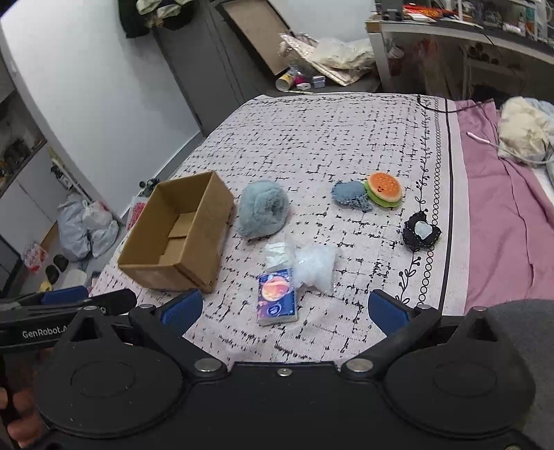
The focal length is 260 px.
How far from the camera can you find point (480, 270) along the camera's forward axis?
11.04 inches

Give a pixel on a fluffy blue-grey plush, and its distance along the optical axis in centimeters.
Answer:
(265, 215), 39.9 centimeters

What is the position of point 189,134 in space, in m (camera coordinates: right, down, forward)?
(-0.706, -0.707, 1.757)

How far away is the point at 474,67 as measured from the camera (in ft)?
2.048

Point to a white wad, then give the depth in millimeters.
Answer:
(277, 254), 363 millimeters

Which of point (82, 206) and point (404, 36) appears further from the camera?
point (82, 206)

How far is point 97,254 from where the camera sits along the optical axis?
4.274 feet

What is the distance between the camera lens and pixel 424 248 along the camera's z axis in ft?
1.103

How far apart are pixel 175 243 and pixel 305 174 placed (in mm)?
300

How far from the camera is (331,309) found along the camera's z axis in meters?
0.315

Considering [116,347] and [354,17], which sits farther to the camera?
[354,17]

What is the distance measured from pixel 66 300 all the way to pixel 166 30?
5.938 feet

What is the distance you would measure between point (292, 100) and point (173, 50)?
1.220m

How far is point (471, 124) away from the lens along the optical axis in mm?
475

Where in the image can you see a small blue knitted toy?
[350,194]

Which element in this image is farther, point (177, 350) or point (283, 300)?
point (283, 300)

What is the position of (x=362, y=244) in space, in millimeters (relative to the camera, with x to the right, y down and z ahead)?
(113, 23, 364)

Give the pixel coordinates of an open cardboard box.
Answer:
(180, 235)

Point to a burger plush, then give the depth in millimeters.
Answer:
(385, 189), 372 millimeters

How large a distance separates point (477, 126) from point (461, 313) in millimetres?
484

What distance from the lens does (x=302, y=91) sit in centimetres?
89.9

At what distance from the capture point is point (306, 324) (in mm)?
312

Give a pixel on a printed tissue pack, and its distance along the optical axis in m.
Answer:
(277, 296), 0.330 m
